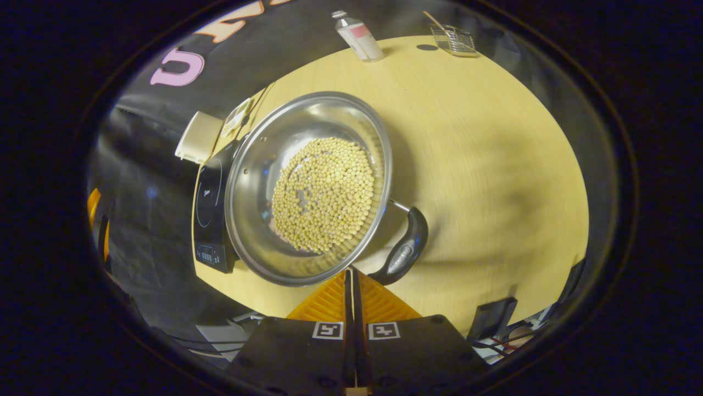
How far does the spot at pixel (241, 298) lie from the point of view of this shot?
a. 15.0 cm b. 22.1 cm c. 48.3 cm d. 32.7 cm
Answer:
d
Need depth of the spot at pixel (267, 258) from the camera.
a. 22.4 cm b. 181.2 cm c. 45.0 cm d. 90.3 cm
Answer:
a
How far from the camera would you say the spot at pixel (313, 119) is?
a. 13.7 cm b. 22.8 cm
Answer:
b
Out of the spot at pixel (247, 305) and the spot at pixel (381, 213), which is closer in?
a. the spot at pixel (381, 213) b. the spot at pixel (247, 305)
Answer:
a
